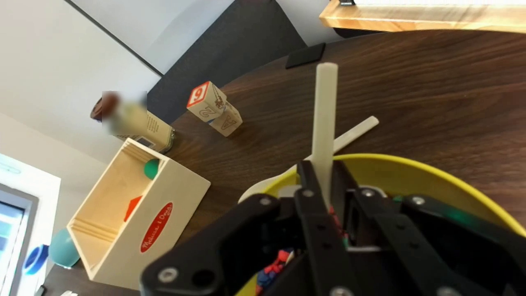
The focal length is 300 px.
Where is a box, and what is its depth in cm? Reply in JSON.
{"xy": [189, 187], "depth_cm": 32.6}
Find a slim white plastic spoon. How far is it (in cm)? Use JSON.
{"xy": [326, 107], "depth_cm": 15.9}
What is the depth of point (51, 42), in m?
1.285
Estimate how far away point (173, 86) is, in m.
1.418
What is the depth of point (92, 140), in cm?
152.2
